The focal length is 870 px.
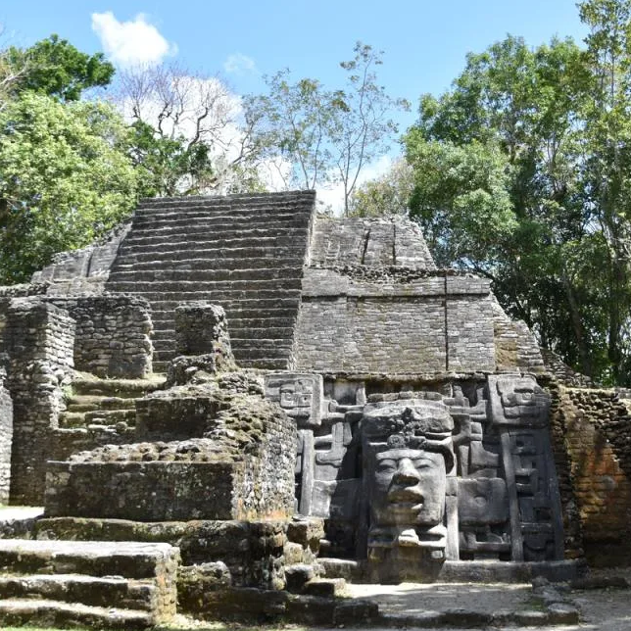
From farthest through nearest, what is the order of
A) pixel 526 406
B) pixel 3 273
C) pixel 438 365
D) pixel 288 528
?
1. pixel 3 273
2. pixel 438 365
3. pixel 526 406
4. pixel 288 528

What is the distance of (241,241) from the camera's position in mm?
17448

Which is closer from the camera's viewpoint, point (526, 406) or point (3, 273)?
point (526, 406)

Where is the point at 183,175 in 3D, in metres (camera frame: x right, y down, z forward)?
(-4.69, -4.97, 30.94)

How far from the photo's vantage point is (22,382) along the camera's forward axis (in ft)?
39.6

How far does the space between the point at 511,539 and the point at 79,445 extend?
5.68 m

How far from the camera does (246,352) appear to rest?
14.4 meters

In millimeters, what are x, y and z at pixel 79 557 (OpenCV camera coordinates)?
(-1515, 1552, 5651)

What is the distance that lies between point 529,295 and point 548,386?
16.3 meters

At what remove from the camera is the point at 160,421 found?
8.68 m

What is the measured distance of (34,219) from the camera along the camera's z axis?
22226mm

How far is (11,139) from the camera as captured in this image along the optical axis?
2148cm

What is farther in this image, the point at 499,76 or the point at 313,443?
the point at 499,76

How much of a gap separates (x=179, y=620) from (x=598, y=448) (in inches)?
231

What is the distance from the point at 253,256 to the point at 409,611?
37.5 feet

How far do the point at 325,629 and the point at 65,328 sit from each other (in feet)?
27.2

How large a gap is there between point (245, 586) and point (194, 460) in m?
1.07

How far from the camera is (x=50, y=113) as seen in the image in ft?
73.0

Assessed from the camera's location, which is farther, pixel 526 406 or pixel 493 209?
pixel 493 209

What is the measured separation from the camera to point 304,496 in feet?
30.3

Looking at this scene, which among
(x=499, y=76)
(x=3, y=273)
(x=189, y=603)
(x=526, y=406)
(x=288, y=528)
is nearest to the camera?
(x=189, y=603)

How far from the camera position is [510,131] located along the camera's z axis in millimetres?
28010

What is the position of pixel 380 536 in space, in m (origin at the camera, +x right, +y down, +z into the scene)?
(0.63, 2.12, 8.41)
